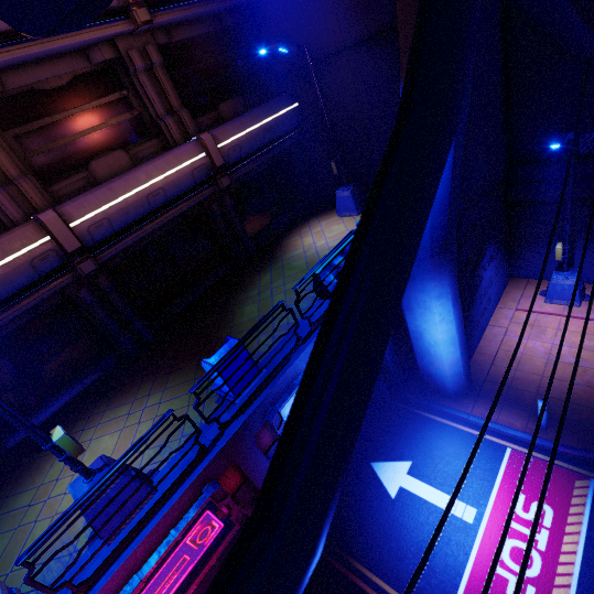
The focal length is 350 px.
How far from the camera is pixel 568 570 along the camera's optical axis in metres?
7.00

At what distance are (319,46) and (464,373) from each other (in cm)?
1165

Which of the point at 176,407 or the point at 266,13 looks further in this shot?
the point at 266,13

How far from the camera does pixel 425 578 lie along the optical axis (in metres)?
7.79

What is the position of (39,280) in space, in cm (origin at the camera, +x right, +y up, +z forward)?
(-642, 41, 907)

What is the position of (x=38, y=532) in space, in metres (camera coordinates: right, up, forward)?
(-5.08, -4.65, 7.13)

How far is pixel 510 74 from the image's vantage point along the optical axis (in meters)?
10.5

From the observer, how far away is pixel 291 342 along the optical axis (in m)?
8.90

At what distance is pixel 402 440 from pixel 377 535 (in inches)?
105

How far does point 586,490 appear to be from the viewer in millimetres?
7888

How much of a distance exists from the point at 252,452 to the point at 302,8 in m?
13.3

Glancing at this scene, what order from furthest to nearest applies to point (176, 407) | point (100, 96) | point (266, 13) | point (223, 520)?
point (266, 13), point (100, 96), point (176, 407), point (223, 520)

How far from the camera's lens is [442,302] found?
29.0ft

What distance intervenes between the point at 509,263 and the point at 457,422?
708cm

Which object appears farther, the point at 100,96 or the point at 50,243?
the point at 100,96

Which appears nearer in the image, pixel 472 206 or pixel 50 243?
pixel 50 243

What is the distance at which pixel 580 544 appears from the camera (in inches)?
284

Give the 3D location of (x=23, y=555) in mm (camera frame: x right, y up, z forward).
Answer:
(-3625, -3451, 4830)

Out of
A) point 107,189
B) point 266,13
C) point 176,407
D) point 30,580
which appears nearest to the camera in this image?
point 30,580

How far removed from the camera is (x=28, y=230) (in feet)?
27.9

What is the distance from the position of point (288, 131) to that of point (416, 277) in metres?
8.81

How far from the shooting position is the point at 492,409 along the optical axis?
2946 mm

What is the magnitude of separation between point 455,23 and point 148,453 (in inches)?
346
